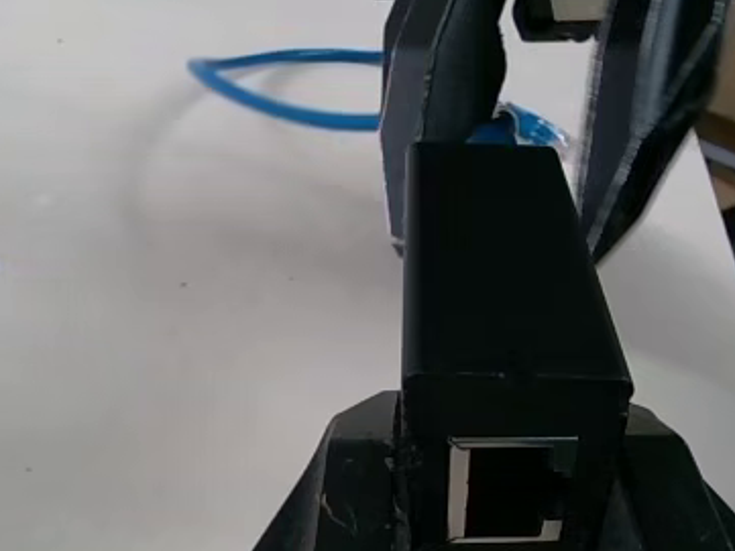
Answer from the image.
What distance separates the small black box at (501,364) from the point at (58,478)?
about 16.0cm
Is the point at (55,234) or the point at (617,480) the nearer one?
the point at (617,480)
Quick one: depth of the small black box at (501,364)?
about 7.1cm
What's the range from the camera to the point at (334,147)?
about 32.5cm
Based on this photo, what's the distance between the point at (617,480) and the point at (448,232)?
about 3.3cm
